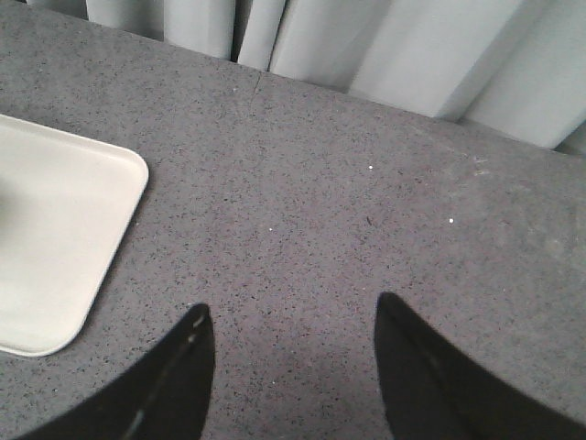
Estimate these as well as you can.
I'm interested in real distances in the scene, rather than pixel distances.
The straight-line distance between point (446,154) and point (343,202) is 0.17 meters.
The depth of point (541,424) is 0.06 meters.
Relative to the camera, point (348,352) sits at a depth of 0.43 meters.
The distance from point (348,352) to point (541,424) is 0.38 meters.
